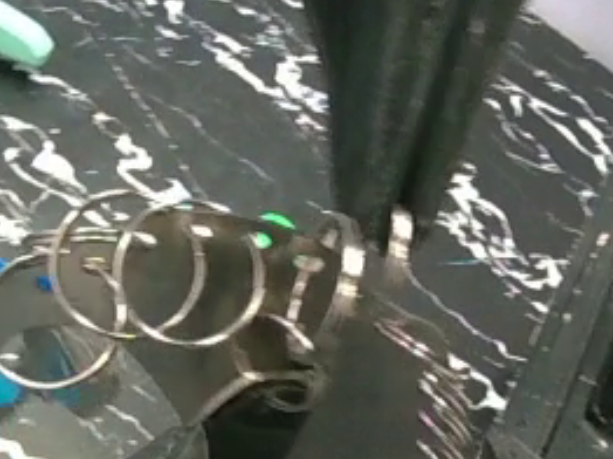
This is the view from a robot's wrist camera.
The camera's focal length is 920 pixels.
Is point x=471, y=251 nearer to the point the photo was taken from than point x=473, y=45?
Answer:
no
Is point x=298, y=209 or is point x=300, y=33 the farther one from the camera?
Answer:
point x=300, y=33
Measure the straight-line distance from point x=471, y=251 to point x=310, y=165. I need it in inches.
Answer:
4.2 inches
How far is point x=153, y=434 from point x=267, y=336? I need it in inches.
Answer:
10.2 inches
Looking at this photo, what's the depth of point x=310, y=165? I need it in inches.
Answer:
21.0 inches
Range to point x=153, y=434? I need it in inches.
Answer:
15.2 inches
